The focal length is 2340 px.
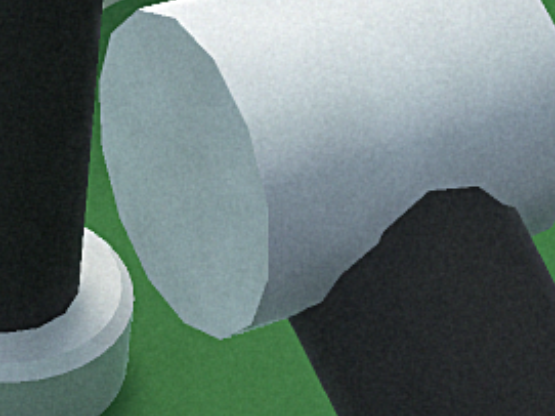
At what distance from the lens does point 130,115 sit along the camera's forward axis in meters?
0.44

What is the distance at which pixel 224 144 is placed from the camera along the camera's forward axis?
0.41 meters

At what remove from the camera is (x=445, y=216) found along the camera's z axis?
1.386ft

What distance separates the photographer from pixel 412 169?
1.372 ft

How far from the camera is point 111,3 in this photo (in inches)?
35.12

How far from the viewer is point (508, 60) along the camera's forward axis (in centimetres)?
42.8

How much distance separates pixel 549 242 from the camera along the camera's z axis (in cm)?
81.2

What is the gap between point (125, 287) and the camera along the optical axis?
0.72 m

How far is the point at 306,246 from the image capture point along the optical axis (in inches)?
16.21
